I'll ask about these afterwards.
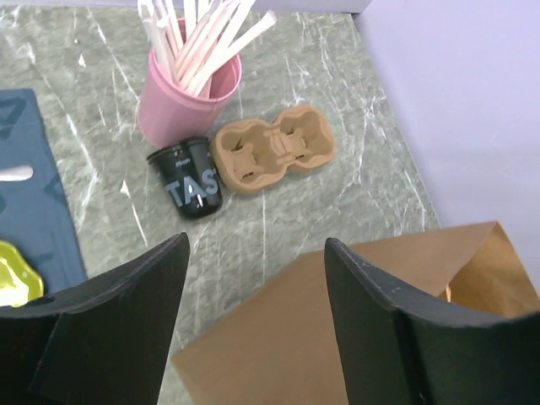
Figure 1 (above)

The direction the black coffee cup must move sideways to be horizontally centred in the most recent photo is right.
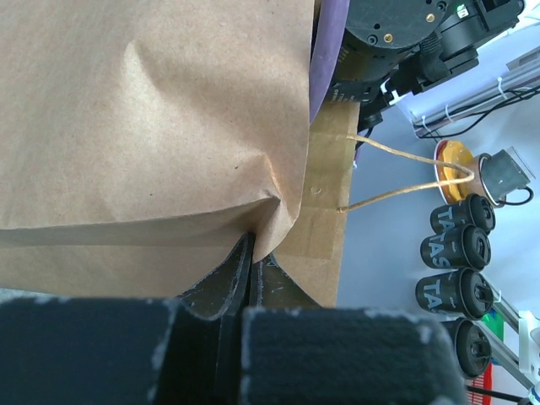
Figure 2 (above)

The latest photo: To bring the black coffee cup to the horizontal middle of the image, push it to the left.
